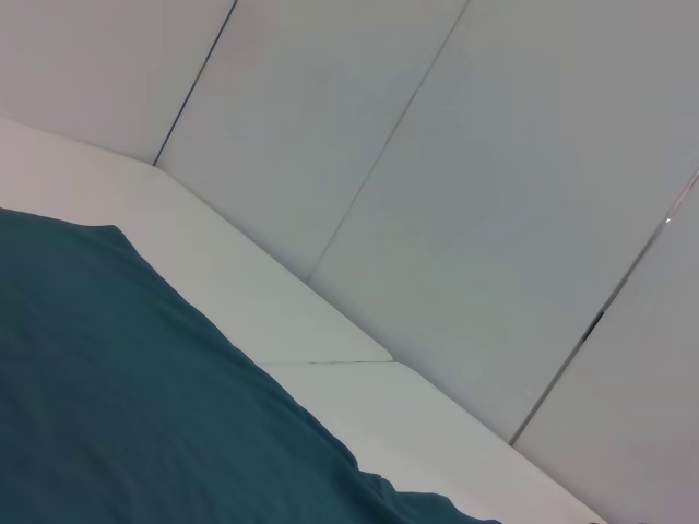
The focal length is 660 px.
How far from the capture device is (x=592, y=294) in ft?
2.709

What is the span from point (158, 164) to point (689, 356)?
2.914 feet

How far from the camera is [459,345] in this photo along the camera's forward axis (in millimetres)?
904

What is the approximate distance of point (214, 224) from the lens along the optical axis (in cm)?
104.8

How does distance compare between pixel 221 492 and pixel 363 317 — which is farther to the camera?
pixel 363 317

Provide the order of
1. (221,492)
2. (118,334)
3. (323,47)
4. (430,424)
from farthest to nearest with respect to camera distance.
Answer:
1. (323,47)
2. (430,424)
3. (118,334)
4. (221,492)

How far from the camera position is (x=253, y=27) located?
112.2 cm

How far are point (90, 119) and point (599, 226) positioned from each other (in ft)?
2.524

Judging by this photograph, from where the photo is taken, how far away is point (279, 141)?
1.082m

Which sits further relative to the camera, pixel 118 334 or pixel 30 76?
pixel 30 76

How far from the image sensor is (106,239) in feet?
2.354

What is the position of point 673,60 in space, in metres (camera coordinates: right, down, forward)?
(0.396, -0.247, 0.803)

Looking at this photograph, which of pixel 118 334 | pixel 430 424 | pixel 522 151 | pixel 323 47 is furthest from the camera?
pixel 323 47

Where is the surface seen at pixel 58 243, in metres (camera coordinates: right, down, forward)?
(-0.275, -0.022, 0.650)

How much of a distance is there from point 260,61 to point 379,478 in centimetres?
78.8

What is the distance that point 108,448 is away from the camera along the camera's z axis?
41.1 cm

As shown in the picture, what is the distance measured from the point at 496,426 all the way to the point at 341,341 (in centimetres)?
22.9

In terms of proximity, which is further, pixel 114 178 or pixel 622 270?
pixel 114 178

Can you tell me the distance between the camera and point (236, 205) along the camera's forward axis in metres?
1.113

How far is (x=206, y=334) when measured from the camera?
0.632 meters

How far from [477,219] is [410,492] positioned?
17.58 inches

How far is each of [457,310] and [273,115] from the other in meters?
0.448

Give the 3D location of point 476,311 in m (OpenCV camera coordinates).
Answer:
(0.181, 0.061, 0.896)
